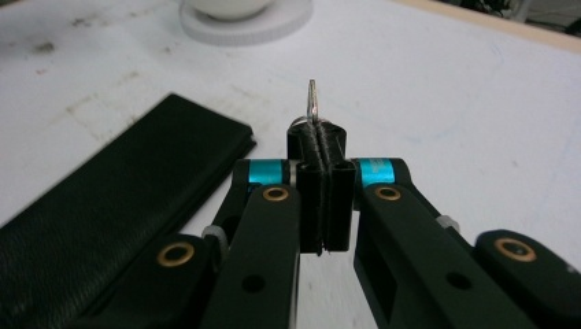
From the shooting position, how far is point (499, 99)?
9.83 inches

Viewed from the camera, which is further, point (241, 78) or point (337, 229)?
point (241, 78)

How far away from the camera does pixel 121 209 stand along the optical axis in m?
0.187

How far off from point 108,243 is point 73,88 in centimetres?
21.3

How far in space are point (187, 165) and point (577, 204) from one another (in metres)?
0.254

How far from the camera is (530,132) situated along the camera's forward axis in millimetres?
225

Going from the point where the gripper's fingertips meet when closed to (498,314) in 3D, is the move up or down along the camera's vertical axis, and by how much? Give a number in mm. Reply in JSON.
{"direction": "down", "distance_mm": 16}

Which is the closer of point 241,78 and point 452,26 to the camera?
point 241,78

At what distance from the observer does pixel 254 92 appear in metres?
0.277

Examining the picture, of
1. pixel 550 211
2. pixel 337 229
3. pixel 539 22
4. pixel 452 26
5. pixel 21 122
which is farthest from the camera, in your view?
pixel 539 22

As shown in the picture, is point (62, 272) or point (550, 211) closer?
point (62, 272)

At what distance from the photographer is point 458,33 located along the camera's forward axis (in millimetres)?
317

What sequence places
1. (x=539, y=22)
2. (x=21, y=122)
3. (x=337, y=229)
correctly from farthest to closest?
1. (x=539, y=22)
2. (x=21, y=122)
3. (x=337, y=229)

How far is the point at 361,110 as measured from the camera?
0.252 m

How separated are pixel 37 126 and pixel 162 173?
0.162m

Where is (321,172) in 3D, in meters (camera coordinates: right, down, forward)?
(0.009, 0.002, 0.089)

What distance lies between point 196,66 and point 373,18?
8.32 inches

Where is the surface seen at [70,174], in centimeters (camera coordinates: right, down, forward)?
(-15.2, 0.7, 20.5)

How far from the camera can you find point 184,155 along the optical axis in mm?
212

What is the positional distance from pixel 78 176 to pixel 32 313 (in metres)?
0.088

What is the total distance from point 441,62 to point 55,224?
0.338m

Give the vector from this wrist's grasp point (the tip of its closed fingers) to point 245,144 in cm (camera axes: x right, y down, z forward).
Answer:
(-4.2, -2.1, 11.2)

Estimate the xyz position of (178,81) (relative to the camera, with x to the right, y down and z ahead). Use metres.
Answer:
(-0.111, -0.082, 0.296)

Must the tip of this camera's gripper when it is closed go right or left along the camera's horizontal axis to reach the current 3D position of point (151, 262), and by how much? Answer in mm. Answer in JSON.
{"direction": "left", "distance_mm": 35}

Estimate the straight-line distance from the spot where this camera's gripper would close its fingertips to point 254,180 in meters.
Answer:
0.028

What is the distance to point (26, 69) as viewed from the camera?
1.084 ft

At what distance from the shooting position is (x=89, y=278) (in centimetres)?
16.0
